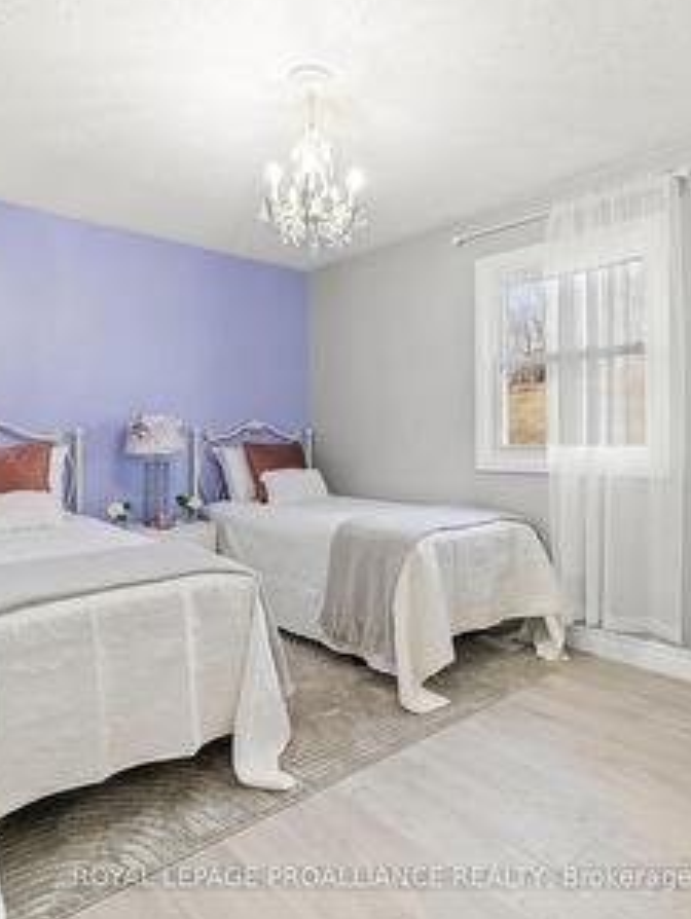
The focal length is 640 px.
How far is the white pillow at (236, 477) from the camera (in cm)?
430.1
